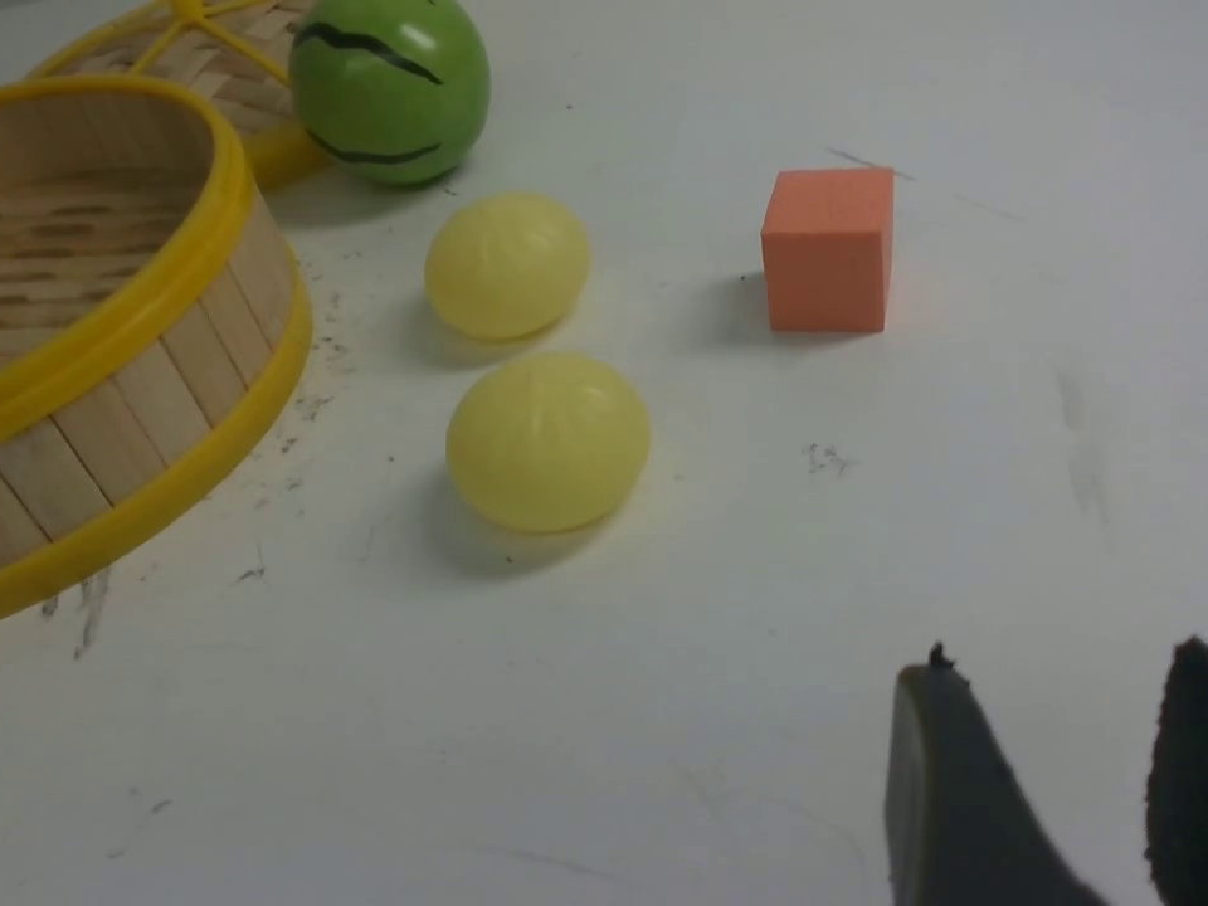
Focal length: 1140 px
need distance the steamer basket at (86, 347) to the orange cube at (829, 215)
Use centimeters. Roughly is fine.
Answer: 20
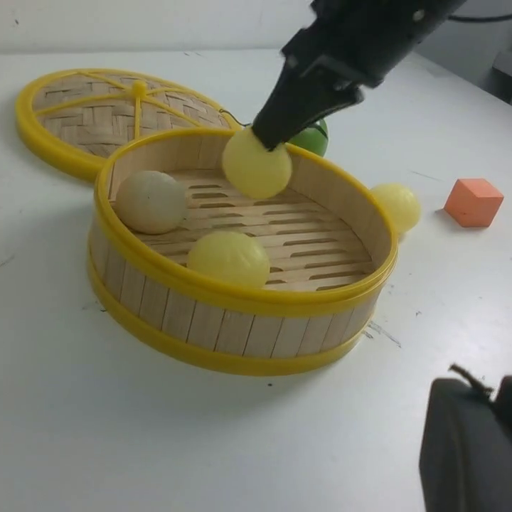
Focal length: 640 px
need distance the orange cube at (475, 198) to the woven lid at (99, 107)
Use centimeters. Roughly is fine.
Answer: 36
